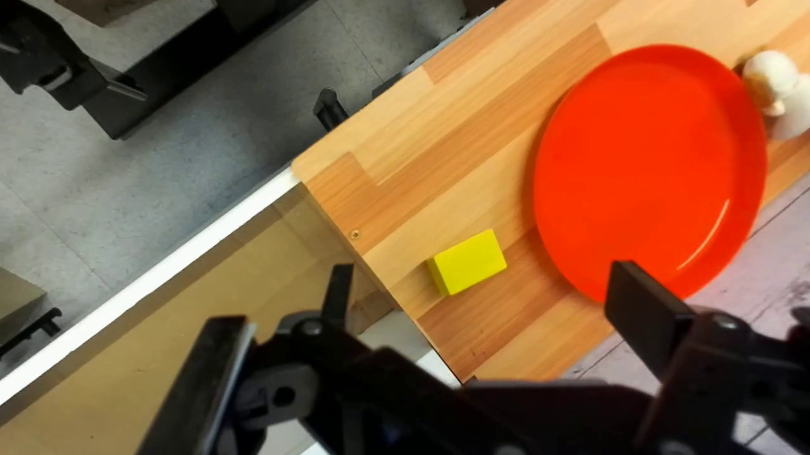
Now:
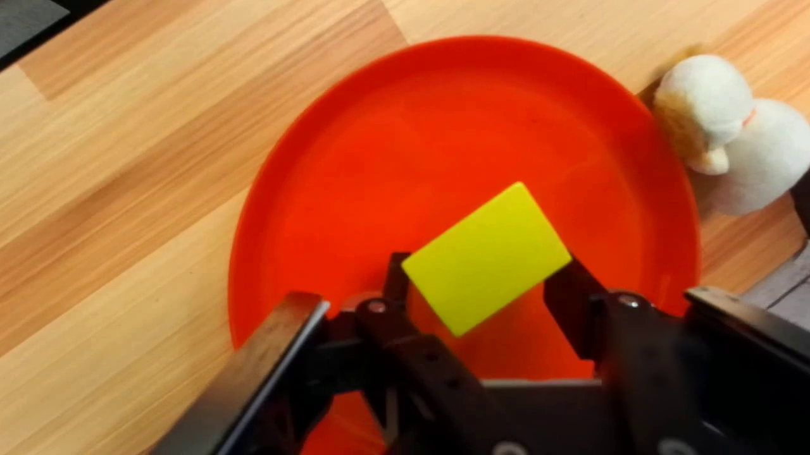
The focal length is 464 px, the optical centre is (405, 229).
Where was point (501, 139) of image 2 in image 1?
[657, 100]
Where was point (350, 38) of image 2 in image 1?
[580, 46]
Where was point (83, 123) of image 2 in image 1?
[449, 96]
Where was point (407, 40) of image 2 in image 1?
[610, 48]
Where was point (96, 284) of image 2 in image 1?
[450, 184]
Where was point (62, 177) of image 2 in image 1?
[438, 126]
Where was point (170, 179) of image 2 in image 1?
[488, 126]
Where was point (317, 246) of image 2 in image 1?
[561, 161]
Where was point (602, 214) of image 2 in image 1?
[710, 141]
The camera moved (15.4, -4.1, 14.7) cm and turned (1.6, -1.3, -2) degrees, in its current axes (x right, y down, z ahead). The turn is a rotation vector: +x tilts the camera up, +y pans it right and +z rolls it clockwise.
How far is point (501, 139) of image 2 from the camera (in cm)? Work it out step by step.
Match in image 1: (657, 100)
Lens distortion: small
Corrected for the turn = (657, 100) rotated by (-1.6, 1.3, 2) degrees = (673, 121)
Parallax in x = 673 - 501 = 172 px
Pixels from centre = 673 - 405 = 268 px
Depth = (focal length * move right - pixels from centre * move ahead) / parallax = (464 * 15.4 - 268 * 14.7) / 172 = (7145.6 - 3939.6) / 172 = 3206 / 172 = 18.6 cm
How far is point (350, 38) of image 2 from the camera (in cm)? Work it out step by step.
Match in image 1: (580, 46)
Lens distortion: small
Corrected for the turn = (580, 46) rotated by (-1.6, 1.3, 2) degrees = (596, 66)
Parallax in x = 596 - 350 = 246 px
Pixels from centre = 596 - 405 = 191 px
Depth = (focal length * move right - pixels from centre * move ahead) / parallax = (464 * 15.4 - 191 * 14.7) / 246 = (7145.6 - 2807.7) / 246 = 4337.9 / 246 = 17.6 cm
